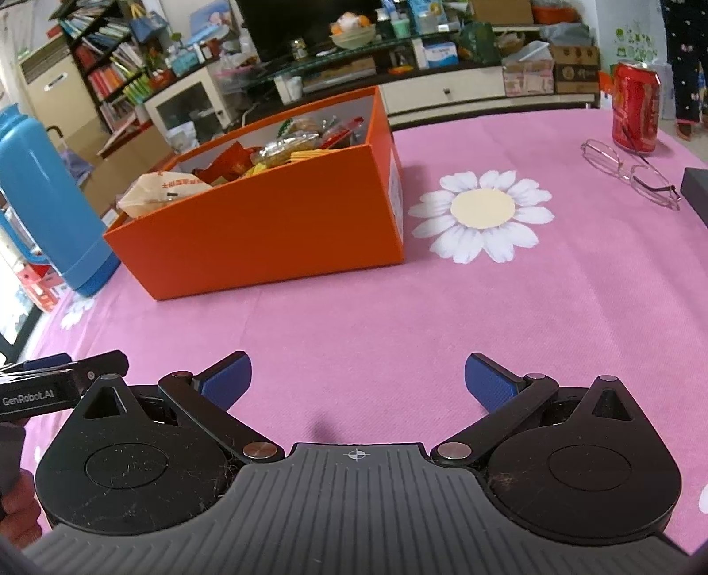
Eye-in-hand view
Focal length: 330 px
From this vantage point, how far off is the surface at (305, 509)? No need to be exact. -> 0.04 m
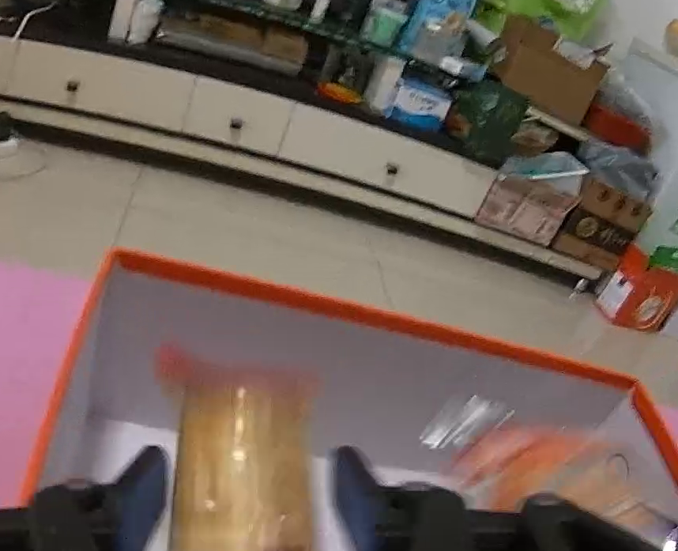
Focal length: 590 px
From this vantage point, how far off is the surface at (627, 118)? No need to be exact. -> 1.61 m
